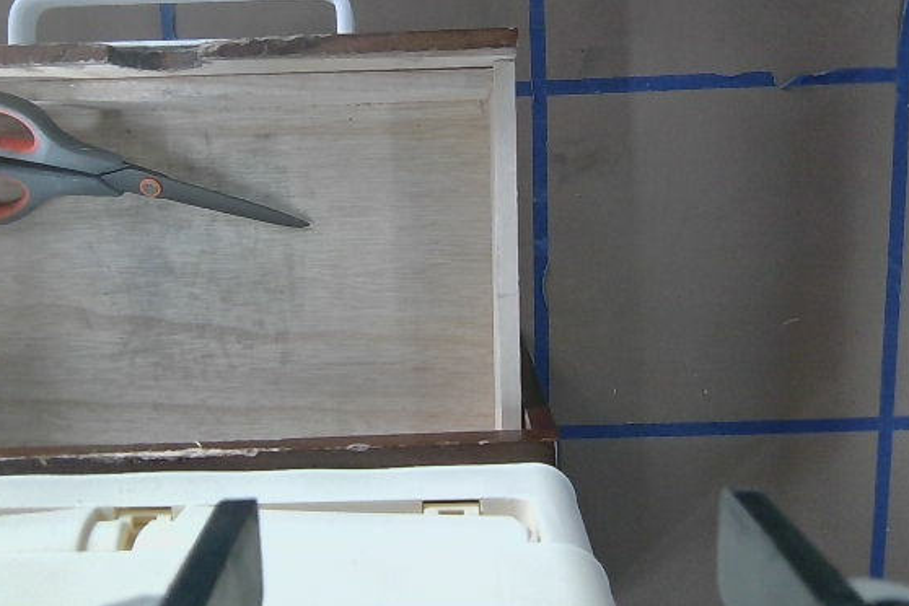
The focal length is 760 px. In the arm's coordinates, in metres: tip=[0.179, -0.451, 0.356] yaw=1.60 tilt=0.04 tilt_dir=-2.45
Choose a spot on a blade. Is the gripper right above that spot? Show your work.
Blade: at (134, 180)
Spot straight below the gripper: (466, 312)
Error right in the image ≈ -0.165 m
Error up in the image ≈ 0.073 m
Image right, in the arm's axes = (cos(yaw), sin(yaw)) = (cos(1.60), sin(1.60)) = (-0.029, 1.000)
Image up, in the arm's axes = (-sin(yaw), cos(yaw)) = (-1.000, -0.029)
Move = error right × image right + error up × image up = -0.165 × (-0.029, 1.000) + 0.073 × (-1.000, -0.029) = (-0.068, -0.167) m
New position = tip + move = (0.179, -0.451) + (-0.068, -0.167) = (0.111, -0.618) m
Length of the move = √((-0.068)² + (-0.167)²) = 0.180 m
Lined up (within 0.02 m)? 0.180 ≥ 0.02, so no
